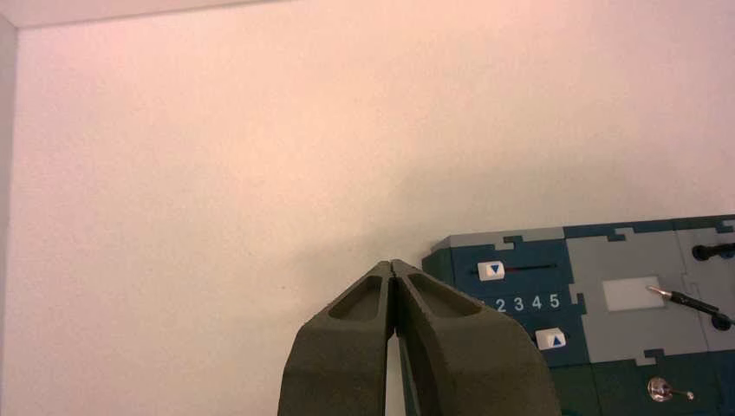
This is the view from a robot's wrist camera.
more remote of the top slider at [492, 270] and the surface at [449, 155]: the surface at [449, 155]
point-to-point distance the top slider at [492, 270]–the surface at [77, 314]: 0.394 m
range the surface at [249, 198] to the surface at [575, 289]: 0.321 m
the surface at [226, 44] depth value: 0.445 m
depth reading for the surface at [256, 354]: 0.363 m
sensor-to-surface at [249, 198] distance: 0.401 m
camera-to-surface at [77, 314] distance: 0.366 m
